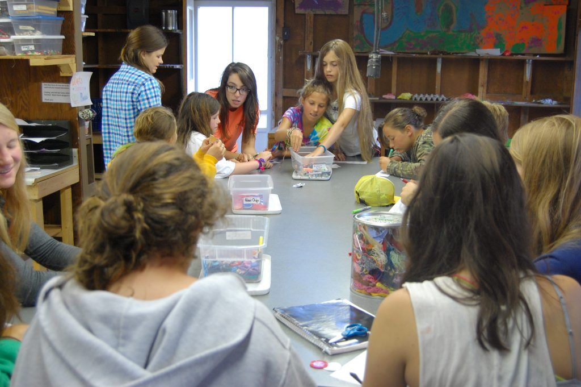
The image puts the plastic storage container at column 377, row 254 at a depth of 2.69 m.
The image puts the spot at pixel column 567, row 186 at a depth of 2.58 m.
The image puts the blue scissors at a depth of 2.47 m.
